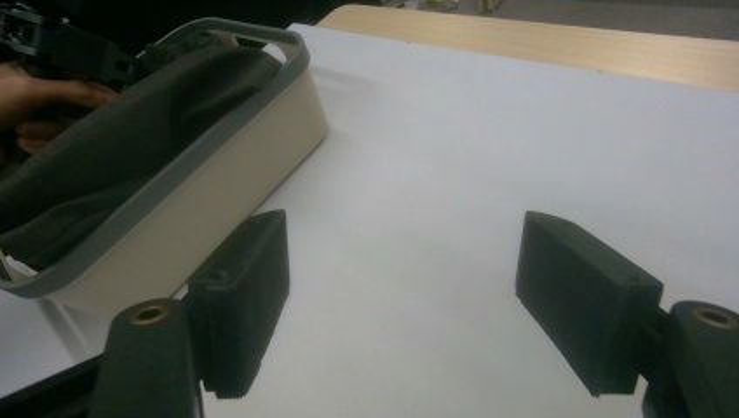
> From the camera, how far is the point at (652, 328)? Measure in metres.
0.066 metres.
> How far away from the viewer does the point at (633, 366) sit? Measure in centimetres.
6.9 centimetres.
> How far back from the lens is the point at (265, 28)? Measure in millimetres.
343 millimetres.
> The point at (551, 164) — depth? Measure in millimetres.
284 millimetres.
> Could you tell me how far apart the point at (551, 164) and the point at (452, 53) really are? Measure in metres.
0.183 metres.
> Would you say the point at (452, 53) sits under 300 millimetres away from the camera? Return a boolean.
False
